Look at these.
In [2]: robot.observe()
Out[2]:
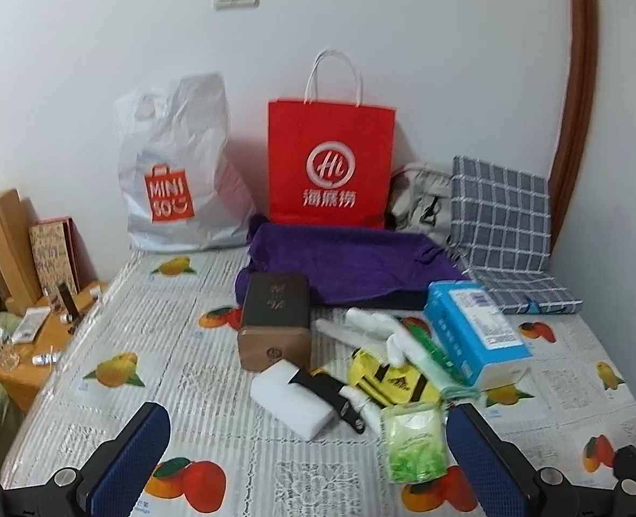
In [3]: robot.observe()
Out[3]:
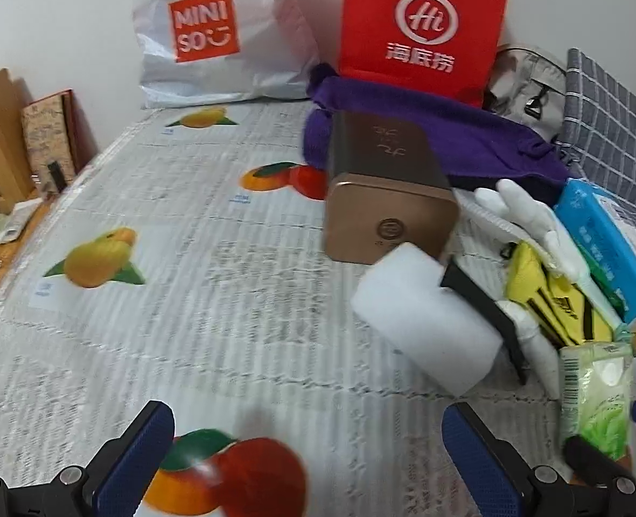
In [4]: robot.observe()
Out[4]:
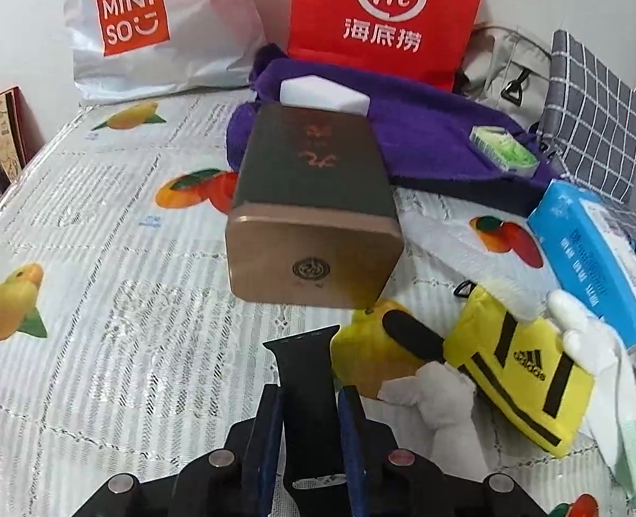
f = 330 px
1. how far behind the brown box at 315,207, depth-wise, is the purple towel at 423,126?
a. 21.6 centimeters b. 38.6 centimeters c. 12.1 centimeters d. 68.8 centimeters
a
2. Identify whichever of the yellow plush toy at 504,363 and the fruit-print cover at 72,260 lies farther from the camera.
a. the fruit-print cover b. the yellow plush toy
a
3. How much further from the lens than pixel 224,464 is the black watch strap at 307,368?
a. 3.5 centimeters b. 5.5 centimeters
b
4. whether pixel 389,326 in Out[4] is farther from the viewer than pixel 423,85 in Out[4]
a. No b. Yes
a
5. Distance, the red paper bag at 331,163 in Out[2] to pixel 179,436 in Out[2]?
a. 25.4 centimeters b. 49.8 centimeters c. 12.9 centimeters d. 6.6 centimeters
b
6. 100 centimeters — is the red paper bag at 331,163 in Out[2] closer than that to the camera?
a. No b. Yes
b
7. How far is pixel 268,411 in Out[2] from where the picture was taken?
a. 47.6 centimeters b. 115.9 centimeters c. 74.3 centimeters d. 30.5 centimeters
d
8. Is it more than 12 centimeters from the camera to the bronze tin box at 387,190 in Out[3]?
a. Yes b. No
a
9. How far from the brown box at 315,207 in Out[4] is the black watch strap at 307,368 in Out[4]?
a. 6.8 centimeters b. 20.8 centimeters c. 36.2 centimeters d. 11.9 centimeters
a
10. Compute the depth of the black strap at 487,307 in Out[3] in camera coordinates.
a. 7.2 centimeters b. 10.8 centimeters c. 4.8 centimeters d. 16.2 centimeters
d
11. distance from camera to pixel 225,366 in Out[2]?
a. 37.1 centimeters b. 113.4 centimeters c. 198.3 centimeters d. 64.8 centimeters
a
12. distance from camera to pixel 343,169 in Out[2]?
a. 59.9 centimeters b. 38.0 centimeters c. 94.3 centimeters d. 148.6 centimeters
a
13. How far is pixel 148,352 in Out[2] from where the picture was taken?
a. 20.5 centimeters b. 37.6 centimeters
b
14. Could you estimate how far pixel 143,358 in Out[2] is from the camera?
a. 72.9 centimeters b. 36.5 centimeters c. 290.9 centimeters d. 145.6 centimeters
b
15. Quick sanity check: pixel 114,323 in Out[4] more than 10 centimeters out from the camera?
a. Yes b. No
a
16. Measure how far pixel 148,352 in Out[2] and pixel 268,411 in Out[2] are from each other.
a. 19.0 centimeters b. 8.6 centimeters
a
